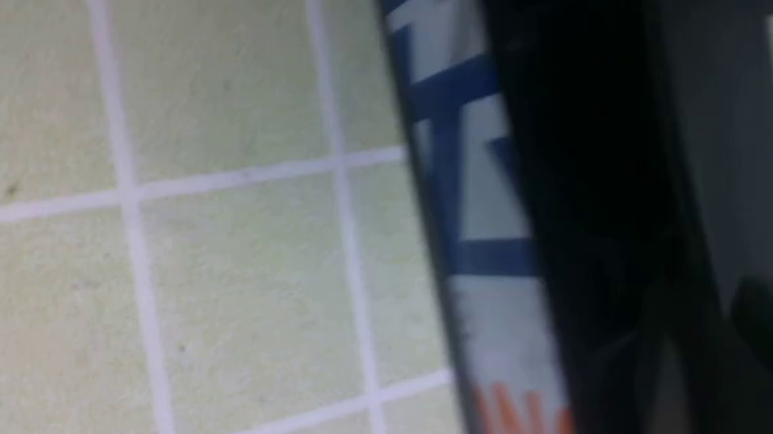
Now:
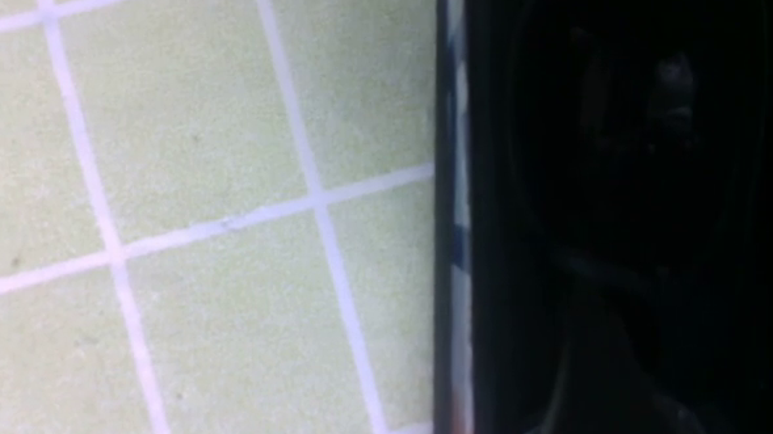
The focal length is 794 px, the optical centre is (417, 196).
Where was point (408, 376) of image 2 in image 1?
[402, 337]
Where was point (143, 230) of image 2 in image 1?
[163, 171]
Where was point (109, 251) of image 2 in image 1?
[122, 189]
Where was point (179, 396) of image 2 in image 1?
[182, 349]
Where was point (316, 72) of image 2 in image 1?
[348, 42]
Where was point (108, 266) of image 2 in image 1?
[119, 206]
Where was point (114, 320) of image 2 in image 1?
[120, 264]
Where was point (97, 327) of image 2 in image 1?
[100, 270]
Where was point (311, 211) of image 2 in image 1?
[331, 172]
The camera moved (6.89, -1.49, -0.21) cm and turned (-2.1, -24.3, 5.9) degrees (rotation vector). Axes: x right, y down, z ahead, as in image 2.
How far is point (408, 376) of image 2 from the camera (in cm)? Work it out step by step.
Same point in image 1: (402, 337)
Lens distortion: small
With the camera's turn undone = (402, 337) rotated by (2.1, 24.3, -5.9) degrees = (771, 301)
Disparity in x = 771 − 408 = 363 px
Pixels from centre = 771 − 417 = 354 px
Depth = (focal length × move right − pixels from centre × move ahead) ÷ disparity = (794 × 6.89 − 354 × (-0.21)) ÷ 363 = (5470.66 − (-74.34)) ÷ 363 = 5545 ÷ 363 = 15.3 cm
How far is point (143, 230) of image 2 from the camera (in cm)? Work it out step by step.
Same point in image 1: (163, 171)
Lens distortion: small
With the camera's turn undone = (163, 171) rotated by (2.1, 24.3, -5.9) degrees = (505, 151)
Disparity in x = 505 − 143 = 362 px
Pixels from centre = 505 − 417 = 88 px
Depth = (focal length × move right − pixels from centre × move ahead) ÷ disparity = (794 × 6.89 − 88 × (-0.21)) ÷ 362 = (5470.66 − (-18.48)) ÷ 362 = 5489.14 ÷ 362 = 15.2 cm
